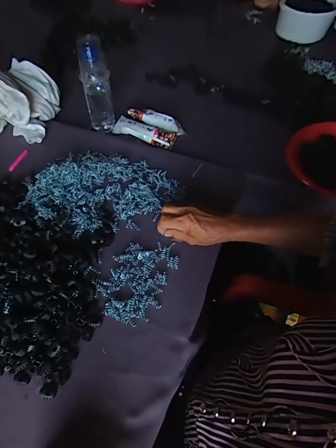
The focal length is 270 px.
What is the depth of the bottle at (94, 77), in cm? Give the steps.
Opposite edges: (90, 34), (102, 131)
Actual span: about 21.4 cm
Span in pixels = sqrt((102 - 90)^2 + (131 - 34)^2) = 98 px
Depth = focal length * actual span / span in pixels = 270 * 21.4 / 98 = 59.0 cm
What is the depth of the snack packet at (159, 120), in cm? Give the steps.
Opposite edges: (127, 110), (184, 131)
Actual span: about 14.3 cm
Span in pixels = sqrt((184 - 127)^2 + (131 - 110)^2) = 61 px
Depth = focal length * actual span / span in pixels = 270 * 14.3 / 61 = 63.3 cm
